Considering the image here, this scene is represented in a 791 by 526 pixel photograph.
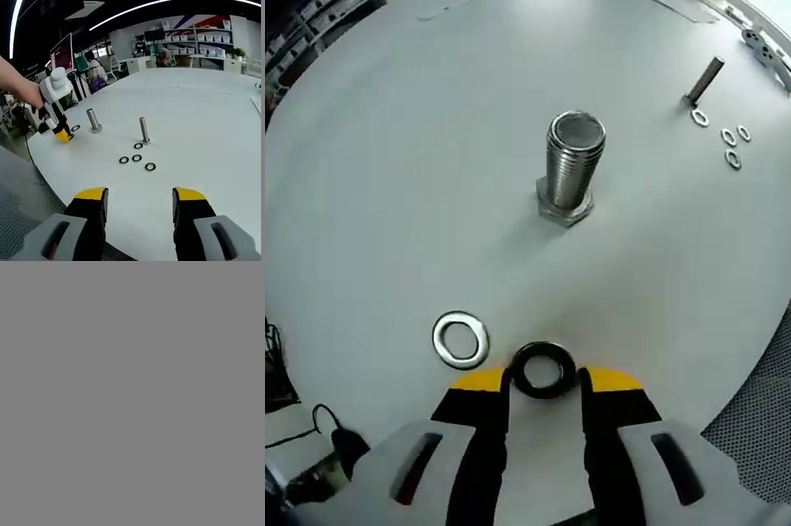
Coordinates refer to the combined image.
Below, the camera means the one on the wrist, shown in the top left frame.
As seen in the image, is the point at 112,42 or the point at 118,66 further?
the point at 112,42

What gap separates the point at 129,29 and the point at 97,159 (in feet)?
19.501

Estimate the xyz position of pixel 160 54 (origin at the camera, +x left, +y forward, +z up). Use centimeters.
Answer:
(-89.0, 337.2, 235.9)

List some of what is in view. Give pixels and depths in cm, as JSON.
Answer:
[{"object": "thin stud", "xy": [143, 130], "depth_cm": 25.4}, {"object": "threaded stud", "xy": [93, 119], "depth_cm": 33.7}]

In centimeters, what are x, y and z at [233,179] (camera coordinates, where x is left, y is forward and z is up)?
(-16.5, 14.5, -7.9)

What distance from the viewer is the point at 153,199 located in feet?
0.545

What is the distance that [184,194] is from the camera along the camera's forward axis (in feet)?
0.289

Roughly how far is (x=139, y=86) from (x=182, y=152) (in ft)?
1.619

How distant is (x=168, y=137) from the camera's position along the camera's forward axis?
10.71 inches

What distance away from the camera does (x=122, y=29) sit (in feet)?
14.032

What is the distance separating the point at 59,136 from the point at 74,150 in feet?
0.207

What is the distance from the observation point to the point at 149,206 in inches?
6.22

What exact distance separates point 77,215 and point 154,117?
0.322 m

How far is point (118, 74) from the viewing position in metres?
3.422

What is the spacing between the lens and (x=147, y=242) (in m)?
0.113

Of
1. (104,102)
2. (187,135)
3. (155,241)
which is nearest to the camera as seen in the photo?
(155,241)

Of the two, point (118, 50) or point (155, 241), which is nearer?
point (155, 241)

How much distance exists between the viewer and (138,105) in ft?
1.455
